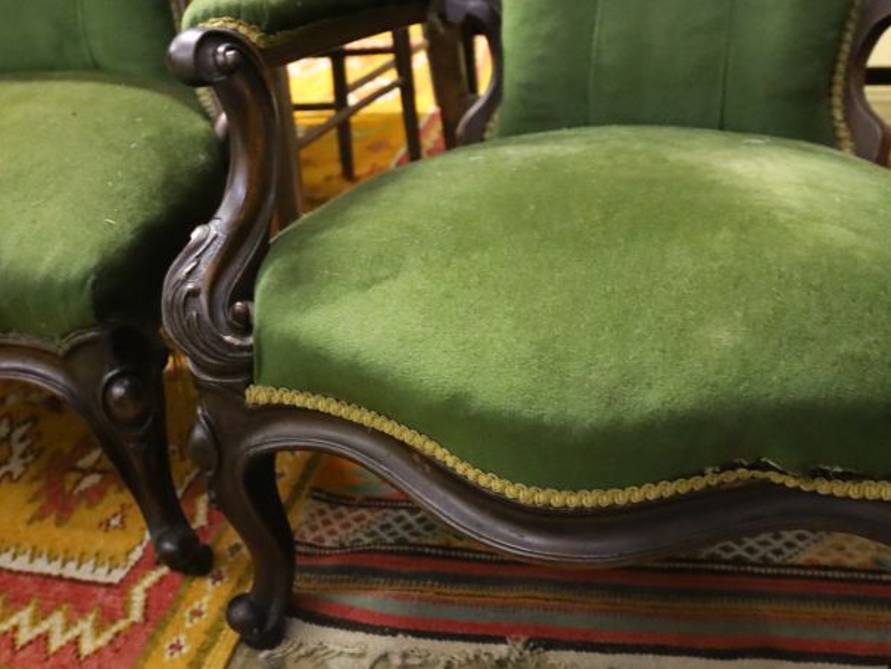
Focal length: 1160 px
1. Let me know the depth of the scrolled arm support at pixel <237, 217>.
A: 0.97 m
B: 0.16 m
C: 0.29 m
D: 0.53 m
A
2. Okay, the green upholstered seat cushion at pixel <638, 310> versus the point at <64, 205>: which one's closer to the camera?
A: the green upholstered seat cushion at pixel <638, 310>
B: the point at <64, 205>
A
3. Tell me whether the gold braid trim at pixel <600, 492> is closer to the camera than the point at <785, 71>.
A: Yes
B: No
A
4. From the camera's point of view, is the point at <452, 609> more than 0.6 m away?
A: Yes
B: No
A
